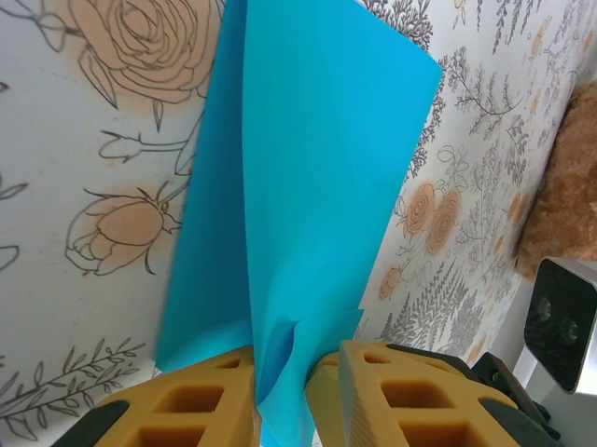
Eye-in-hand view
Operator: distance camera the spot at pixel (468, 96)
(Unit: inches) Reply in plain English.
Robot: The spot at pixel (468, 96) sits about 7 inches away.
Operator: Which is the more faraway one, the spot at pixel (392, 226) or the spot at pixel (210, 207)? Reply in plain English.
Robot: The spot at pixel (392, 226), I'd say.
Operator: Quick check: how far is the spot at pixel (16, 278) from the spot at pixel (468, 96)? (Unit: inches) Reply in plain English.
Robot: Close to 7 inches.
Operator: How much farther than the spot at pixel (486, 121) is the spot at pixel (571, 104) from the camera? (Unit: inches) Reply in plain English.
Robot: About 6 inches.
